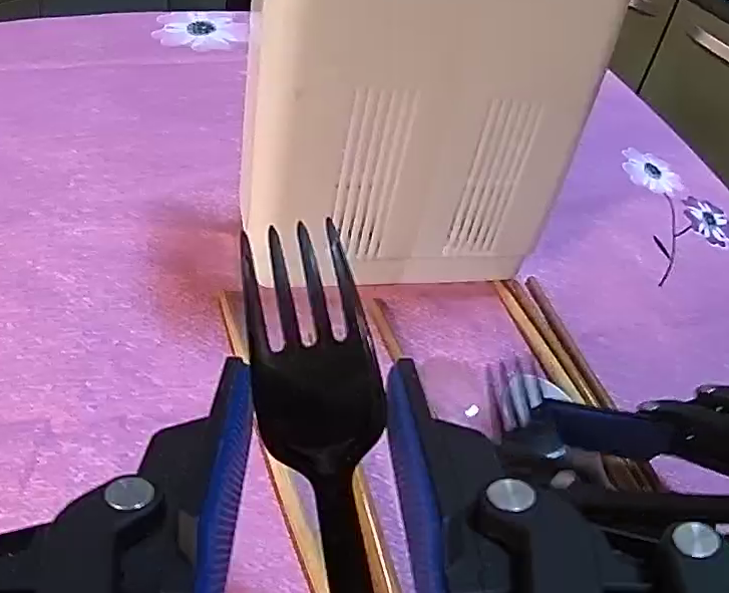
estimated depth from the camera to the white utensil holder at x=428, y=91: 211 mm
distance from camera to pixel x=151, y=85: 359 mm
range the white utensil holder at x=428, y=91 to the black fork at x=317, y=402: 132 mm
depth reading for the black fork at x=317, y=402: 125 mm
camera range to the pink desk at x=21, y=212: 265 mm
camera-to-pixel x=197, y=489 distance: 85 mm
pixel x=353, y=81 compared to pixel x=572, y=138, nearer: pixel x=353, y=81
